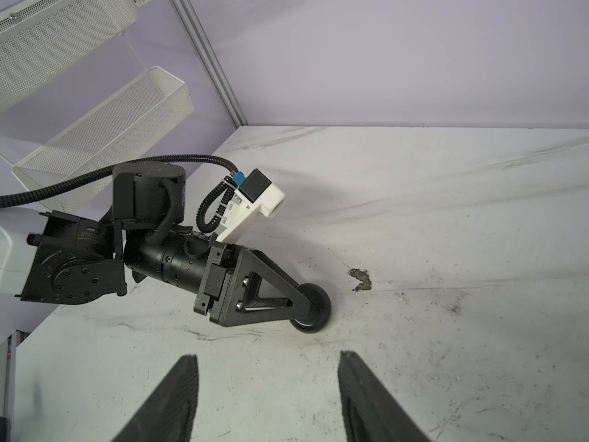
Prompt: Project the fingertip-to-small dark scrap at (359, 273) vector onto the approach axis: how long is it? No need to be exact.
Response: approx. 180 millimeters

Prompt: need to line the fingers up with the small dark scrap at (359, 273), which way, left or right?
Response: right

